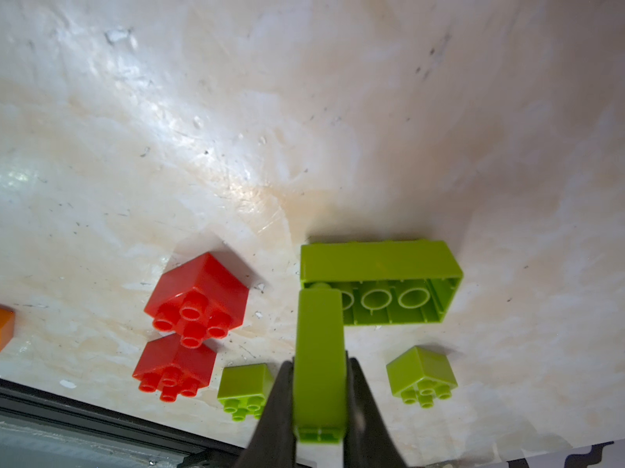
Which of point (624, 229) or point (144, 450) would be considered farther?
point (144, 450)

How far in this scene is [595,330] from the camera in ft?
0.576

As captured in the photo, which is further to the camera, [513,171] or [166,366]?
[166,366]

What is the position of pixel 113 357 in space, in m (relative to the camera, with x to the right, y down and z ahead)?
(-0.133, 0.077, 0.180)

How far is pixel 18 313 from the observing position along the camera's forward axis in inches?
5.84

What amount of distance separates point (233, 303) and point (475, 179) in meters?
0.115

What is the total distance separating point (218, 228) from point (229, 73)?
0.058 m

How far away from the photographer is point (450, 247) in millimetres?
125

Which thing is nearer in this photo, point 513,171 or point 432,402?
point 513,171

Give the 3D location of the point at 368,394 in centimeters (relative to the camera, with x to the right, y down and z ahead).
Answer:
(1.6, 4.2, 7.6)

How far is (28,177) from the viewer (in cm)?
9.8

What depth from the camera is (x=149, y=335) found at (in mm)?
165

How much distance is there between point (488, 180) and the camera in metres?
0.102

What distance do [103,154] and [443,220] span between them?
0.442 feet

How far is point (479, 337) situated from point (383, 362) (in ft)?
0.220

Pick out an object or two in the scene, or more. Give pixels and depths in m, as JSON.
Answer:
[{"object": "lime green brick", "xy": [319, 325], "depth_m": 0.086}, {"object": "longer brick", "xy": [380, 263], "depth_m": 0.104}]

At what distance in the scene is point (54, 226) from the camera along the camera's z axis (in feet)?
0.367

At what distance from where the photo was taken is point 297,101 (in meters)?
0.083
